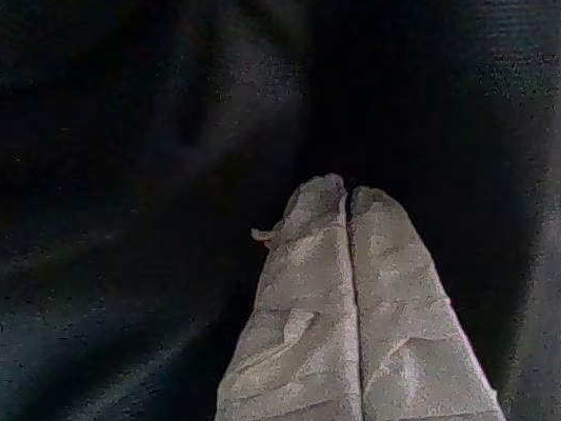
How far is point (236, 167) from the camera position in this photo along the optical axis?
13.4 centimetres

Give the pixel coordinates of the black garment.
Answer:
(41, 158)

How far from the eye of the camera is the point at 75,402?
0.137 meters

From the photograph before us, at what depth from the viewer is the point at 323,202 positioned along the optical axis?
13.0 centimetres

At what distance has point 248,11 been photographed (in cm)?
12.6

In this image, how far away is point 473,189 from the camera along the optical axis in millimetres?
136
